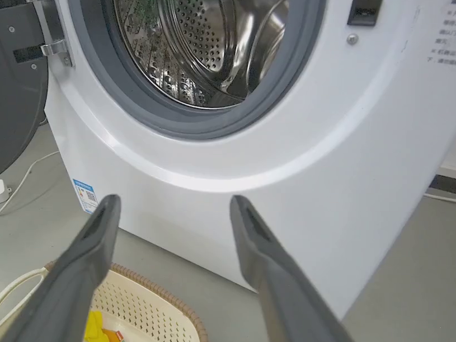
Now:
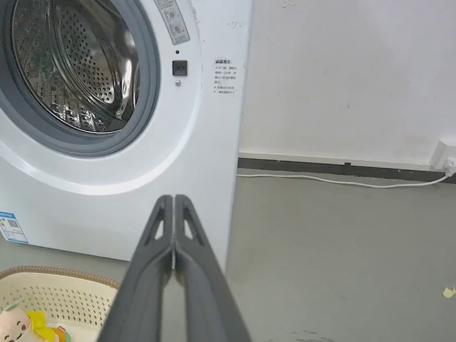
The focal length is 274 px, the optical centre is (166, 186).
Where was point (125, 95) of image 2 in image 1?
[236, 63]
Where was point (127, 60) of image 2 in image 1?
[249, 15]
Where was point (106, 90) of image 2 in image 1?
[214, 54]
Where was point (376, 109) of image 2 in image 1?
out of view
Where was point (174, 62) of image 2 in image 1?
[356, 1]
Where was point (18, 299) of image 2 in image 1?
hidden
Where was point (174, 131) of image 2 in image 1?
[321, 120]
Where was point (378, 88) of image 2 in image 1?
out of view
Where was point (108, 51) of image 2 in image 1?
[226, 3]
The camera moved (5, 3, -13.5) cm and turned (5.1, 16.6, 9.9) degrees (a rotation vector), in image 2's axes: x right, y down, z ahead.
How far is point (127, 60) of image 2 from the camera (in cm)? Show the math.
In image 1: (249, 15)
Lens distortion: small
With the camera's turn undone = (249, 15) rotated by (-5.1, -16.6, -9.9) degrees = (140, 47)
Disparity in x = 140 - 127 = 13 px
Pixels from centre = 140 - 166 = -26 px
Depth = (focal length · move right - pixels from centre · move ahead) / disparity = (274 · 5 - (-26) · (-13.5)) / 13 = (1370 - 351) / 13 = 1019 / 13 = 78.4 cm
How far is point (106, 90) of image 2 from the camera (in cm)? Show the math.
In image 1: (214, 54)
Lens distortion: small
With the camera's turn undone = (214, 54) rotated by (-5.1, -16.6, -9.9) degrees = (113, 83)
Disparity in x = 113 - 106 = 7 px, too small to triangulate
Depth by eye ≈ 84.5 cm
